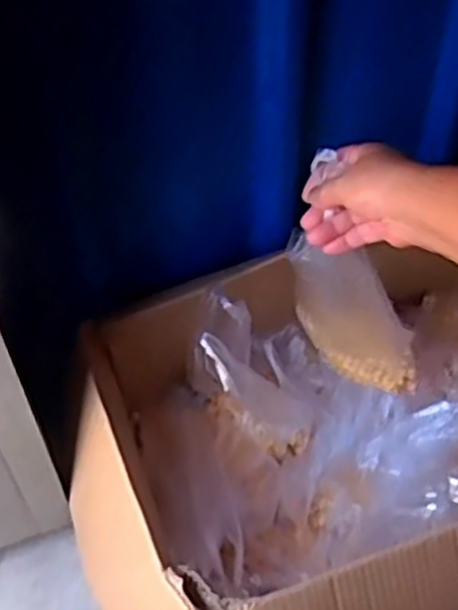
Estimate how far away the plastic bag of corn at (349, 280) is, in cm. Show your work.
Opposite edges: (314, 158), (412, 392)
Real size: about 23.3 cm
Size in pixels = sqrt((412 - 314)^2 + (392 - 158)^2) = 254 px
Focal length: about 750 px
Distance = focal length * real size / size in pixels = 750 * 23.3 / 254 = 68.8 cm
